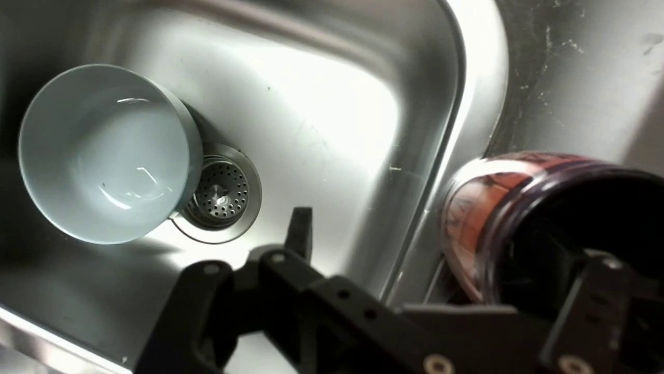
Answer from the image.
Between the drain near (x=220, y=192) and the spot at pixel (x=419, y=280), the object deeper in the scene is the drain near (x=220, y=192).
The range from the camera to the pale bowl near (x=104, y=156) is 17.4in.
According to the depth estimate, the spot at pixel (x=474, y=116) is 10.0in from the camera.
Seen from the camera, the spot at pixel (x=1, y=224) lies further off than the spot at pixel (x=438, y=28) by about 4.0in.
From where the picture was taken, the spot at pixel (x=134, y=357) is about 12.6in away.
